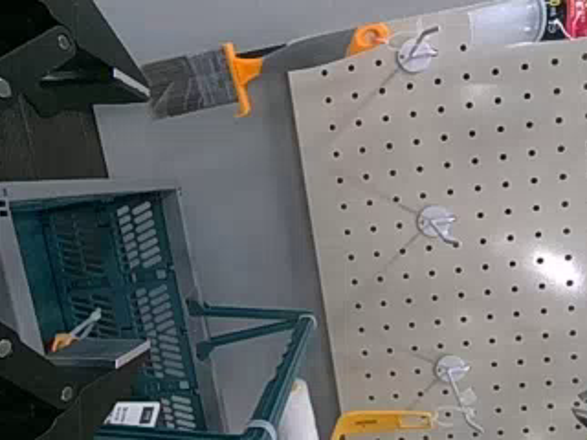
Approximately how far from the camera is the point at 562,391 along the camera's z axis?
42.0 cm

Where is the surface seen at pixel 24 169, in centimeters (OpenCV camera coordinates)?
(-26.7, -5.0, 42.3)

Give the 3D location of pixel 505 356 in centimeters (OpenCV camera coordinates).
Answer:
(24.0, 15.5, 42.6)

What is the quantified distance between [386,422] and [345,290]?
0.142 metres

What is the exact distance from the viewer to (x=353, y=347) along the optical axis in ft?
1.511

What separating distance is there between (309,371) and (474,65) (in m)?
0.409

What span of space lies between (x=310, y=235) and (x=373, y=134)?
0.142 m

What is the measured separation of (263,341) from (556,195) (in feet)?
1.265

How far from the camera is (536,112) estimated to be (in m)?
0.385

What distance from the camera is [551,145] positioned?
1.267 ft

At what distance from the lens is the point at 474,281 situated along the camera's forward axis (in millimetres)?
421

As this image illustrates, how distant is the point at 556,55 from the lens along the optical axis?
37.4cm

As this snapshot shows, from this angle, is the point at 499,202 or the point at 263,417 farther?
the point at 499,202

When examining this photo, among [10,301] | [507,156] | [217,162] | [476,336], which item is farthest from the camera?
[217,162]

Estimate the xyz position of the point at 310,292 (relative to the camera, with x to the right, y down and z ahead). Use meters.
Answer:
(0.023, 0.090, 0.493)

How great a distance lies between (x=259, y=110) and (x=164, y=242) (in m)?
0.189

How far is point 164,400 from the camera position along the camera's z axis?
422 mm

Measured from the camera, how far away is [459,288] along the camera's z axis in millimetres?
426

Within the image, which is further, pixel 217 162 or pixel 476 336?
pixel 217 162

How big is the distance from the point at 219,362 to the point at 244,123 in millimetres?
312

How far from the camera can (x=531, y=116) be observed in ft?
1.268

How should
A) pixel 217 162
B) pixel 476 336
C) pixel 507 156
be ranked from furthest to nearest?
pixel 217 162 → pixel 476 336 → pixel 507 156

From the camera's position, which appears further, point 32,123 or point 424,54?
point 32,123
